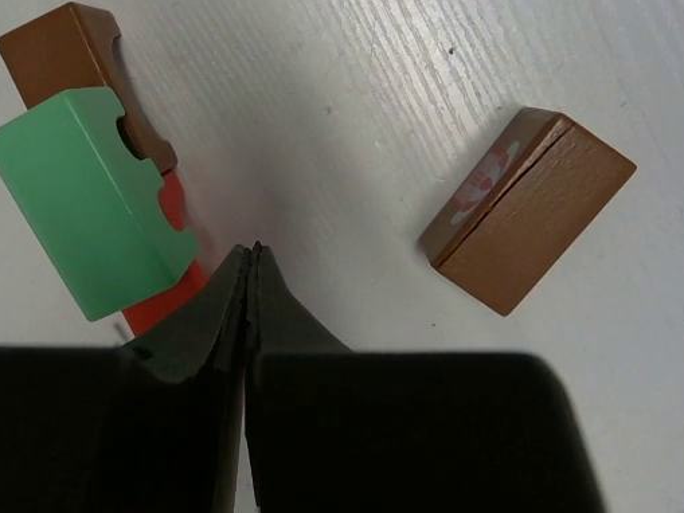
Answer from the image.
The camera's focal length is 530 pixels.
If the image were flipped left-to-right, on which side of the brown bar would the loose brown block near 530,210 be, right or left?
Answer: left
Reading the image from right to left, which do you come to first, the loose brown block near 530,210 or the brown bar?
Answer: the loose brown block
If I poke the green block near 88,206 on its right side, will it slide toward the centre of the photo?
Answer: no
